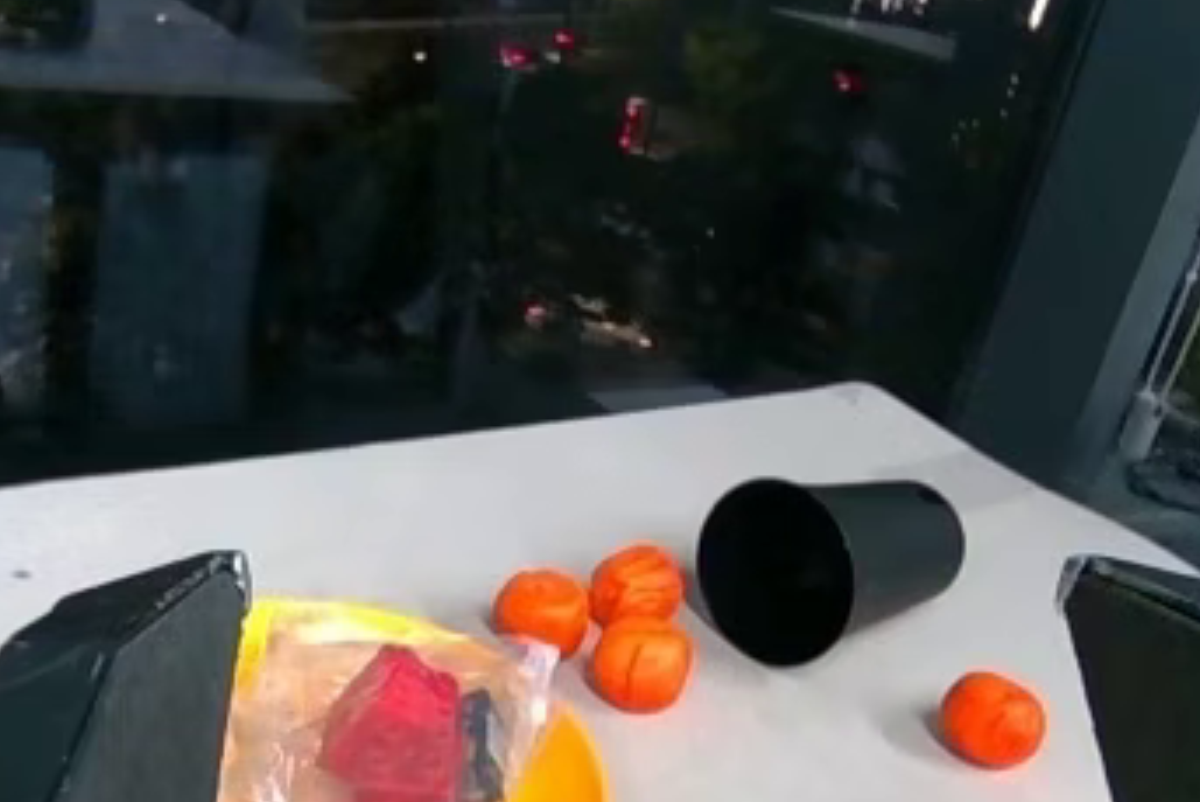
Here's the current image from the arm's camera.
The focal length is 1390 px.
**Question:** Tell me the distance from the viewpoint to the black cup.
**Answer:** about 0.658 metres

